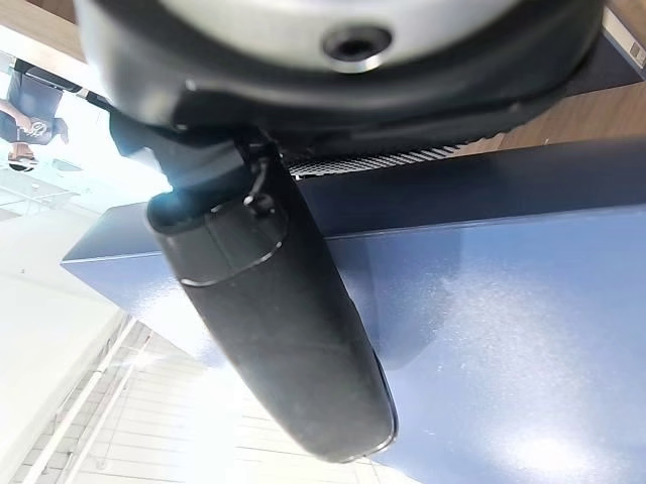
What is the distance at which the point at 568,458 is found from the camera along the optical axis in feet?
0.514

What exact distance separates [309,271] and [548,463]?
0.195 m

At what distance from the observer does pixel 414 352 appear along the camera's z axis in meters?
0.108

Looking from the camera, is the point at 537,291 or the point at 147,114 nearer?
the point at 147,114

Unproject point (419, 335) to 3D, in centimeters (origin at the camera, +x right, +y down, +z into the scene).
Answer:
(3.2, 2.8, 10.1)

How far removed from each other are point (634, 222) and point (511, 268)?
0.088 feet

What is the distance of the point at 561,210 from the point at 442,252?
1.09 inches

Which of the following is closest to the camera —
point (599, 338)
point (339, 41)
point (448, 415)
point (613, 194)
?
point (339, 41)

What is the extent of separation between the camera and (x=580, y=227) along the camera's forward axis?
0.072 meters

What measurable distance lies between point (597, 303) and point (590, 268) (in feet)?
0.048

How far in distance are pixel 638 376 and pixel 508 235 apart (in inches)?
3.35

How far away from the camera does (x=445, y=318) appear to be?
94 mm

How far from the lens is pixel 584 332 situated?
0.093m

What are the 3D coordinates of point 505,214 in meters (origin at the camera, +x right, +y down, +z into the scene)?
(0.045, -0.009, 0.075)

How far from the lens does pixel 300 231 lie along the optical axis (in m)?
0.062

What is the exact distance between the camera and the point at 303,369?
0.241ft

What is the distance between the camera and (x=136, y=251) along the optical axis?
9.8 cm

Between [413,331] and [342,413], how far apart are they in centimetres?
3.4

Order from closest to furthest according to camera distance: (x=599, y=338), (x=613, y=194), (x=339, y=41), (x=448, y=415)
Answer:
1. (x=339, y=41)
2. (x=613, y=194)
3. (x=599, y=338)
4. (x=448, y=415)

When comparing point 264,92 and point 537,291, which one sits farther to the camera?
point 537,291

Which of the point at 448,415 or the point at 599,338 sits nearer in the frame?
the point at 599,338

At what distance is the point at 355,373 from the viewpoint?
0.079 metres

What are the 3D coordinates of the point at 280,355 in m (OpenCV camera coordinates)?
(-0.010, 0.024, 0.071)
